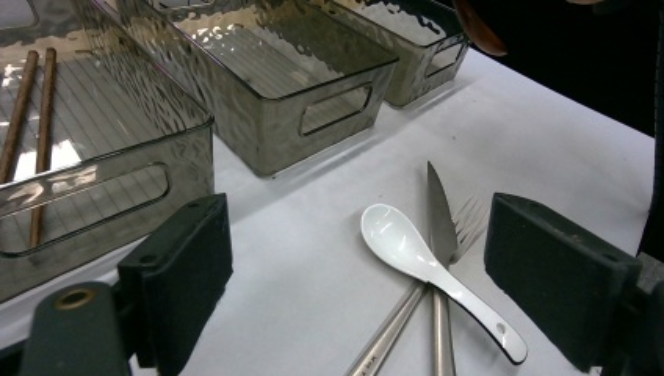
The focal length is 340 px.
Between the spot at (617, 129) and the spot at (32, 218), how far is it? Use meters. Straight line: 0.66 m.
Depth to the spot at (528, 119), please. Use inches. The camera is 17 in from the spot at (528, 119).
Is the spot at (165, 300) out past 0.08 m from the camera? Nope
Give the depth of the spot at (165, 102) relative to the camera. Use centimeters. The depth is 25 cm.
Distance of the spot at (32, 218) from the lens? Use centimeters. That's 21 cm.
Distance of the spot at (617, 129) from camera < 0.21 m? Nope
